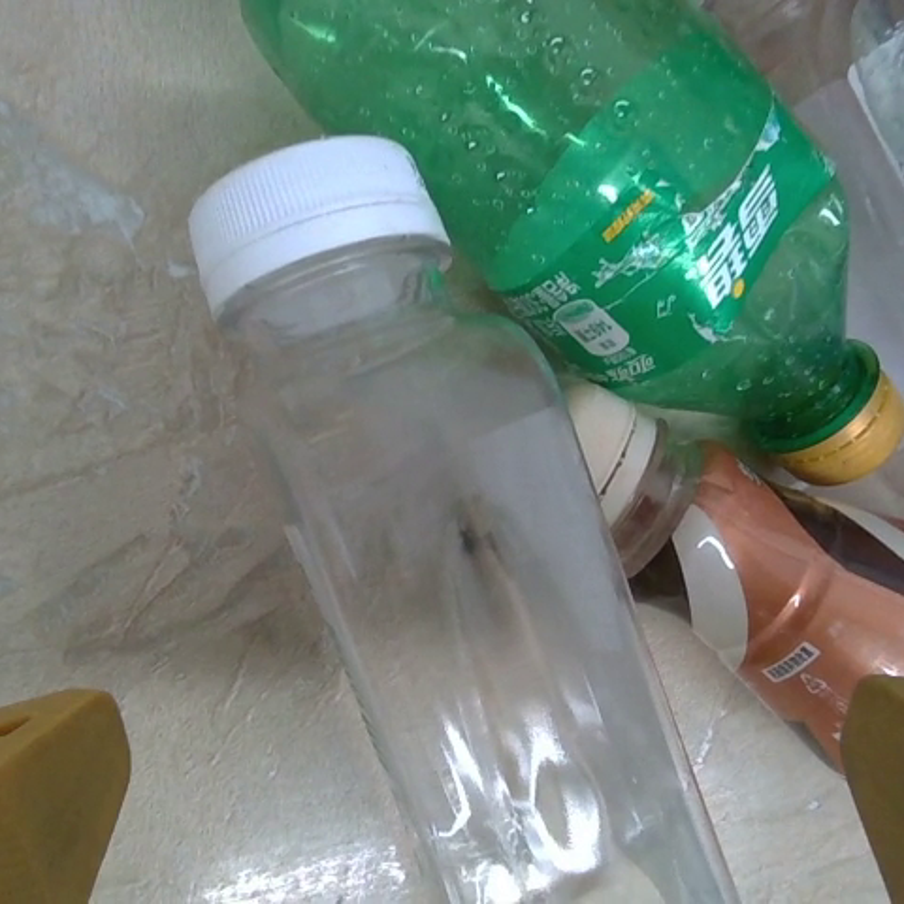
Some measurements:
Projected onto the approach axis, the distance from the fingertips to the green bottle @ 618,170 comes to 2 inches.
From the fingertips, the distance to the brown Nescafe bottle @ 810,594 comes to 3 inches.
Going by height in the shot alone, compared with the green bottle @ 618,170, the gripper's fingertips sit lower.
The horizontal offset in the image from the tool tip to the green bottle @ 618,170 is 1 inch right.
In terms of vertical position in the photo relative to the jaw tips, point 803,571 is further up.
